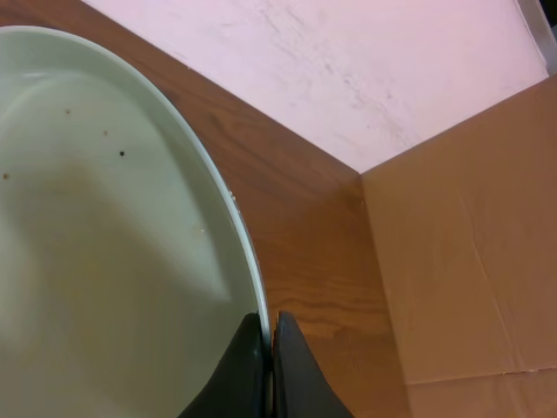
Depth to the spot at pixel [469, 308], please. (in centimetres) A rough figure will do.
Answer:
58 centimetres
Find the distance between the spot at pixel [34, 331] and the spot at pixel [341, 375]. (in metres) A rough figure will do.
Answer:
0.45 metres
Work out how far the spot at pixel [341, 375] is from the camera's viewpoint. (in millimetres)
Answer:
507 millimetres
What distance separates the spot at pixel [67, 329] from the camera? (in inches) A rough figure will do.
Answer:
5 inches
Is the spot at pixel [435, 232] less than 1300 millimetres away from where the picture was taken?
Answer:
yes
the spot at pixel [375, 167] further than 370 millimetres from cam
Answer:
yes
